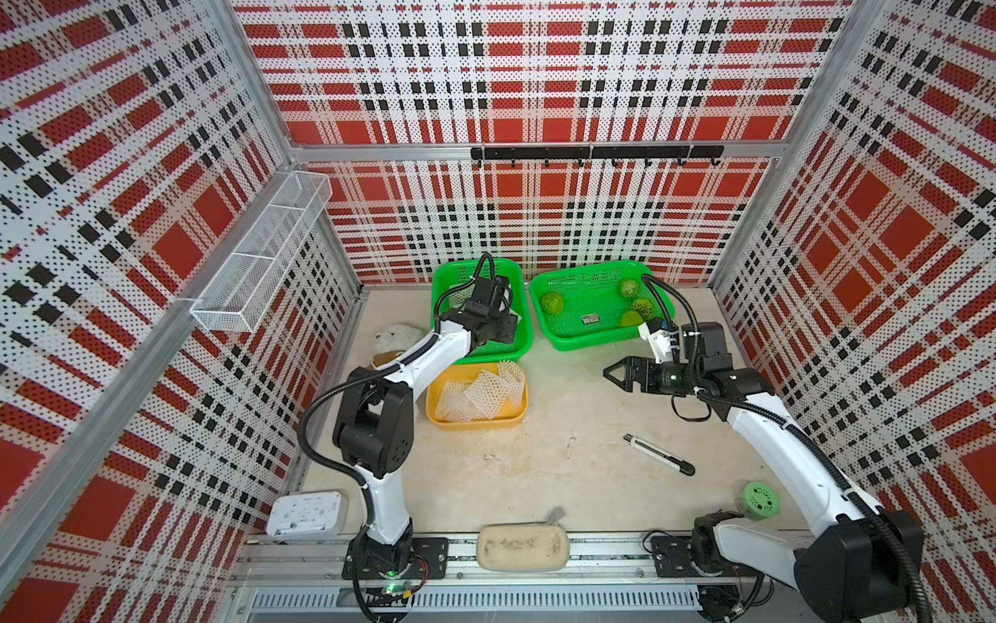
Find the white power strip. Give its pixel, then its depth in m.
(321, 514), 0.768 m
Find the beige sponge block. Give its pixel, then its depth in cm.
(508, 546), 72.6 cm
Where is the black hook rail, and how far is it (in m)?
(712, 153), 0.900 m
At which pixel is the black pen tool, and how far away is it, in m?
(671, 459), 0.868 m
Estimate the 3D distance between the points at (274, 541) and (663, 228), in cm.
123.3
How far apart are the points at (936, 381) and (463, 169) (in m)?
1.014
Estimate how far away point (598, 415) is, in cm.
94.8
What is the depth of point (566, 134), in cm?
90.2
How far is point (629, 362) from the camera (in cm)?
70.1
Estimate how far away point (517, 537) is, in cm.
73.5
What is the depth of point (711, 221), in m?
1.103
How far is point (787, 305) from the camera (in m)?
0.954
